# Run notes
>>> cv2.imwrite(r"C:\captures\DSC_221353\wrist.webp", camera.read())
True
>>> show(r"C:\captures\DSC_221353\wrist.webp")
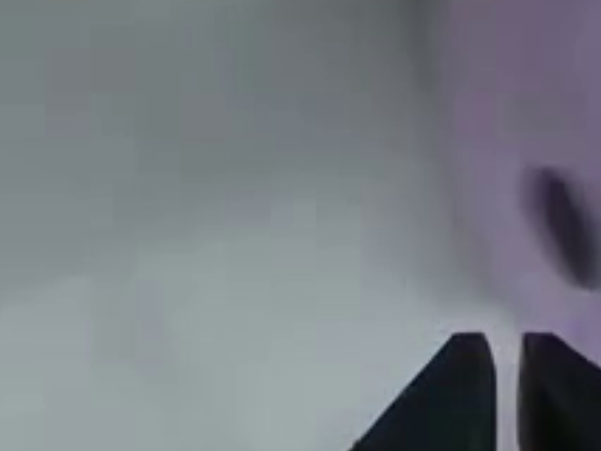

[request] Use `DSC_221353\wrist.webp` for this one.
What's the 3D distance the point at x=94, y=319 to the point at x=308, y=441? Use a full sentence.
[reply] The segment joining the point at x=94, y=319 and the point at x=308, y=441 has a length of 1.7 in.
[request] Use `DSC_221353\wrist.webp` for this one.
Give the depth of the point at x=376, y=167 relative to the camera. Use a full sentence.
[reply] In camera coordinates, the point at x=376, y=167 has a depth of 5.8 in.
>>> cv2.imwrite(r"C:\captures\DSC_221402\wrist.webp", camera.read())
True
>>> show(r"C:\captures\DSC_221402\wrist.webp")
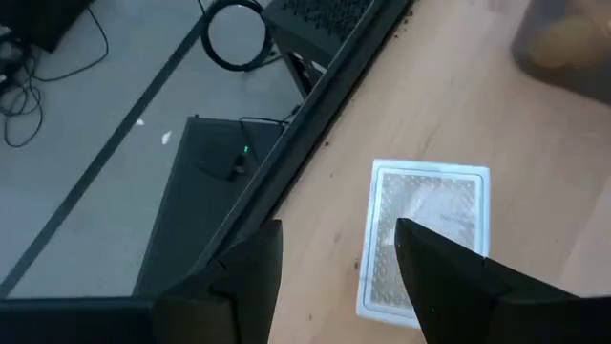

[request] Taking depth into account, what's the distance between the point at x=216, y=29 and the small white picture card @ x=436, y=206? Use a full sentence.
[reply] The distance from the point at x=216, y=29 to the small white picture card @ x=436, y=206 is 56.2 in.
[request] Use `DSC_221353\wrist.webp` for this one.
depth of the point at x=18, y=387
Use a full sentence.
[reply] Seen from the camera, the point at x=18, y=387 lies at a depth of 5.6 in.
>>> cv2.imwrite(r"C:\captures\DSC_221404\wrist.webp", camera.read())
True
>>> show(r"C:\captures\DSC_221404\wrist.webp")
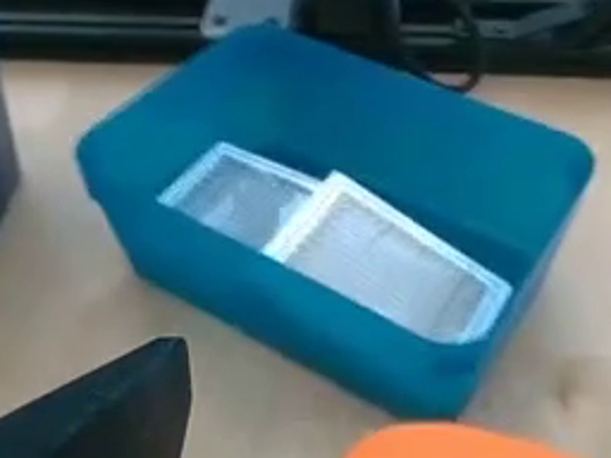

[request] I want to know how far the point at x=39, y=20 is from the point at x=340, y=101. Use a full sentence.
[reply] The Euclidean distance from the point at x=39, y=20 to the point at x=340, y=101 measures 8.8 in.
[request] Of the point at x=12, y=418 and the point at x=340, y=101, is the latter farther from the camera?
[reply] yes
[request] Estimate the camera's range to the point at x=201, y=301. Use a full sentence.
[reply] From where the picture was taken, the point at x=201, y=301 is about 13.2 in away.
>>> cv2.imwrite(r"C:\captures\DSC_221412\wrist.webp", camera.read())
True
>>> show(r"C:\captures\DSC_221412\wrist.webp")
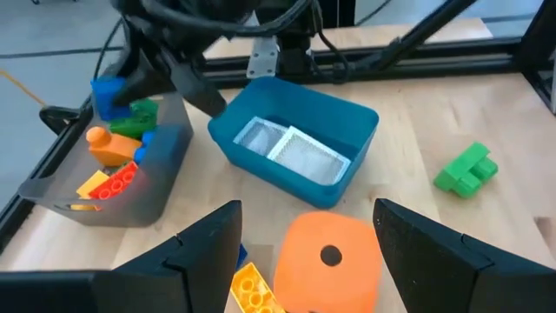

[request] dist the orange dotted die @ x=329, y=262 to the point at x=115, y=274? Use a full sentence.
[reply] The actual distance between the orange dotted die @ x=329, y=262 and the point at x=115, y=274 is close to 8.0 in.
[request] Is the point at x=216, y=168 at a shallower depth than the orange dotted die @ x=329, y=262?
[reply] no
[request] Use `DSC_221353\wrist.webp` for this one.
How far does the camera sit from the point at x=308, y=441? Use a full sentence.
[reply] The camera's distance to the point at x=308, y=441 comes out to 6.3 in.
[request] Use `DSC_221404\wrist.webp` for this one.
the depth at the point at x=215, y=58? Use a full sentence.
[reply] The camera's distance to the point at x=215, y=58 comes out to 14.6 in.
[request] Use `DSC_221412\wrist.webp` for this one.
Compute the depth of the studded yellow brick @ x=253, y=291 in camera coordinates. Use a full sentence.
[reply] The camera sees the studded yellow brick @ x=253, y=291 at a depth of 10.7 in.
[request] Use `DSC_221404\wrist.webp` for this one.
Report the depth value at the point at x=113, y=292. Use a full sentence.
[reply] The distance from the camera to the point at x=113, y=292 is 13.9 in.
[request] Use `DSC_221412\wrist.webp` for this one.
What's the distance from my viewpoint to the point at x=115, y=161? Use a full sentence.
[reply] From where the picture was taken, the point at x=115, y=161 is about 15.9 in away.
